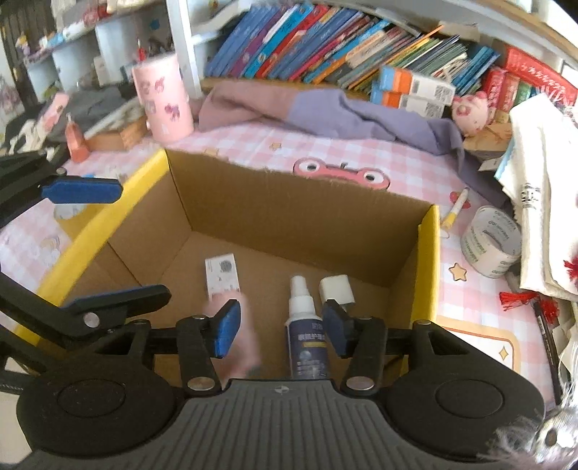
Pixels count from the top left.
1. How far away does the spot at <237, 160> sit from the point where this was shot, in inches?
15.4
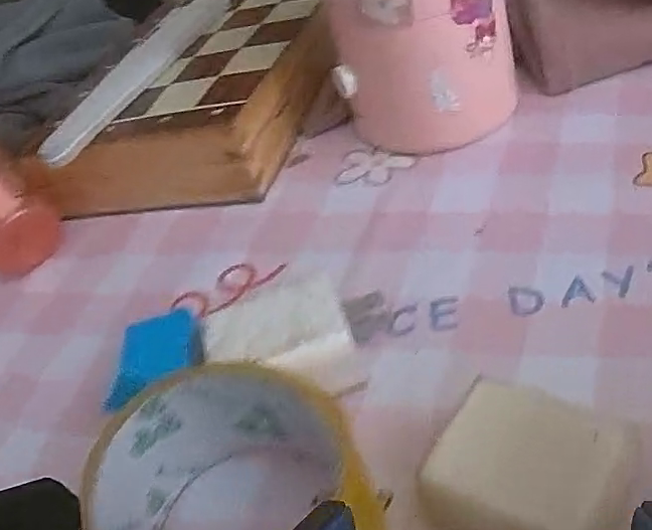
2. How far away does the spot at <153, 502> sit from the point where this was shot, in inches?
9.1
